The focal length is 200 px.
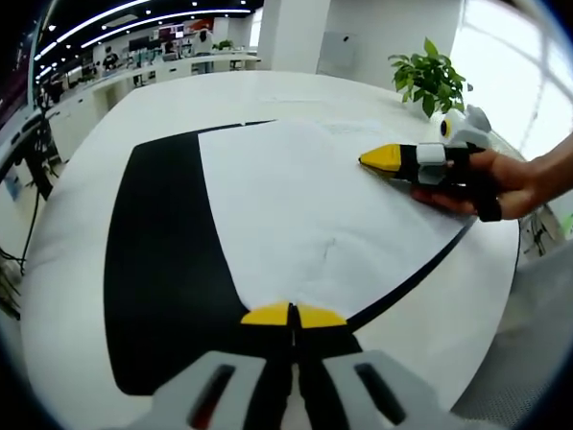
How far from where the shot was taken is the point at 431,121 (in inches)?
27.05

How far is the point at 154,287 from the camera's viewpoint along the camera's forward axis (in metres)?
0.116

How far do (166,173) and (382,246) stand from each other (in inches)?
9.34

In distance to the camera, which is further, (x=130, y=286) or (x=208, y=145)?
(x=208, y=145)

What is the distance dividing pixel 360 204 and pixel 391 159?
63 millimetres

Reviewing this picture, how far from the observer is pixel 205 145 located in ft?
0.811

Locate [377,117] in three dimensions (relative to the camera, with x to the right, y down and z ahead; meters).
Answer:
(0.245, -0.262, 0.460)

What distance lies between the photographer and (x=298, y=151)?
250 mm

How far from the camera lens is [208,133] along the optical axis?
0.891 ft

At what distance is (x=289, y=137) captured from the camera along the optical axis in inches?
10.82

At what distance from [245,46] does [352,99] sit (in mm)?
6649

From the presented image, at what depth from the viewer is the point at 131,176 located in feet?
0.631

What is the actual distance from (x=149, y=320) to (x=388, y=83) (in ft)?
9.914

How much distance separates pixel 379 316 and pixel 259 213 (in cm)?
12.8

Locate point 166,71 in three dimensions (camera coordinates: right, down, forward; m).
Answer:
(-1.252, -1.466, 1.411)

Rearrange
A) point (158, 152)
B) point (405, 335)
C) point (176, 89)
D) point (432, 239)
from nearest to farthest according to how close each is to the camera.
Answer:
point (405, 335) < point (432, 239) < point (158, 152) < point (176, 89)

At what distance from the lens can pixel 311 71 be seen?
250.9 cm

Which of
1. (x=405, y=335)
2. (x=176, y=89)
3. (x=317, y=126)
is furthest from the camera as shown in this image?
(x=176, y=89)

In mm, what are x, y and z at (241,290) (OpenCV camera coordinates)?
(-30, 50, 125)

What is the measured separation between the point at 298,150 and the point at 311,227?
0.421 feet

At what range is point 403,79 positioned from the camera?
61.8cm

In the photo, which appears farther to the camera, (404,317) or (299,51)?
(299,51)

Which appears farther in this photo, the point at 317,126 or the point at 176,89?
the point at 176,89
